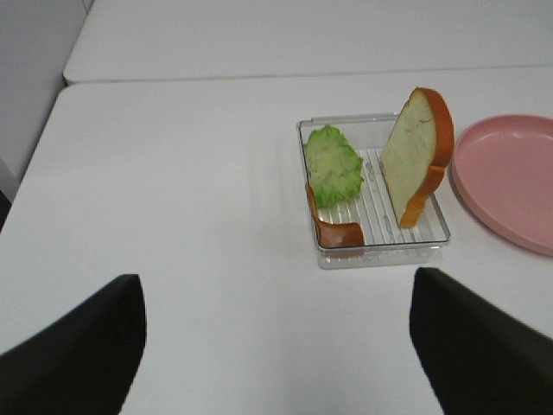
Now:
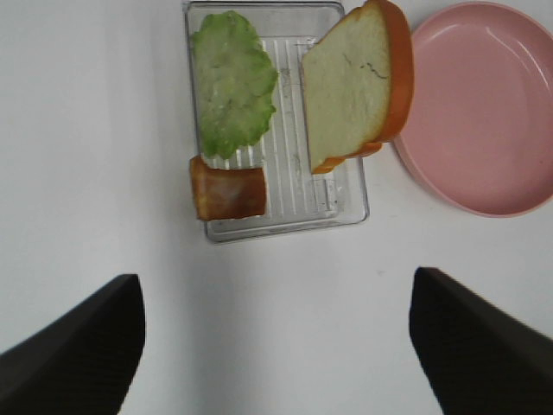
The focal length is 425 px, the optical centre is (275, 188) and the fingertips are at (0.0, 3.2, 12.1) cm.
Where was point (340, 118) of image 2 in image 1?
[411, 167]
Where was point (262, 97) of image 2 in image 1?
[353, 171]
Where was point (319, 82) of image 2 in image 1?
[393, 160]
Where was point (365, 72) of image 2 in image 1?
[419, 127]
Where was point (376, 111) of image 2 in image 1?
[431, 141]
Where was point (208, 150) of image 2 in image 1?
[317, 201]
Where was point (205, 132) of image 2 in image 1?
[314, 190]
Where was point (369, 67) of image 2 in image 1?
[420, 122]
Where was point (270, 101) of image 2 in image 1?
[359, 175]
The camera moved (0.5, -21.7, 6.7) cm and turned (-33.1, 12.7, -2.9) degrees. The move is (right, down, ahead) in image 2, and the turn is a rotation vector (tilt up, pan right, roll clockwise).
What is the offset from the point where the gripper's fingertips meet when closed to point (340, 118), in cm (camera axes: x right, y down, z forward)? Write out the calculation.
Match in image 1: (411, 167)
Lens distortion: small
With the camera's turn undone = (411, 167) rotated by (33.1, -12.7, 2.9) degrees = (336, -105)
Shift in y = -105 - 118 = -223 px
Pixels from centre = -105 - 188 = -293 px
Depth = (focal length * move down - pixels from centre * move ahead) / shift = (425 * (-21.7) - (-293) * 6.7) / (-223) = (-9222.5 - (-1963.1)) / (-223) = -7259.4 / (-223) = 32.6 cm
Right of the camera = (x - centre x) * depth / focal length = (340 - 275) * 32.6 / 425 = 5.0 cm
Down from the camera = (y - centre y) * depth / focal length = (118 - 188) * 32.6 / 425 = -5.4 cm
From the fingertips = (right, down, depth) - fingertips = (5.0, -5.4, 32.6) - (0.0, 3.2, 12.1) = (5.0, -8.6, 20.5) cm
If I closed now, would that point be between the fingertips? no
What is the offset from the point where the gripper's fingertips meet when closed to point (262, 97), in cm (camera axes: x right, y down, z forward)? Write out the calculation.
Match in image 1: (353, 171)
Lens distortion: small
With the camera's turn undone = (353, 171) rotated by (33.1, -12.7, 2.9) degrees = (270, -109)
Shift in y = -109 - 97 = -206 px
Pixels from centre = -109 - 188 = -297 px
Depth = (focal length * move down - pixels from centre * move ahead) / shift = (425 * (-21.7) - (-297) * 6.7) / (-206) = (-9222.5 - (-1989.9)) / (-206) = -7232.6 / (-206) = 35.1 cm
Right of the camera = (x - centre x) * depth / focal length = (262 - 275) * 35.1 / 425 = -1.1 cm
Down from the camera = (y - centre y) * depth / focal length = (97 - 188) * 35.1 / 425 = -7.5 cm
From the fingertips = (right, down, depth) - fingertips = (-1.1, -7.5, 35.1) - (0.0, 3.2, 12.1) = (-1.1, -10.7, 23.0) cm
If I closed now, would that point be between the fingertips? no
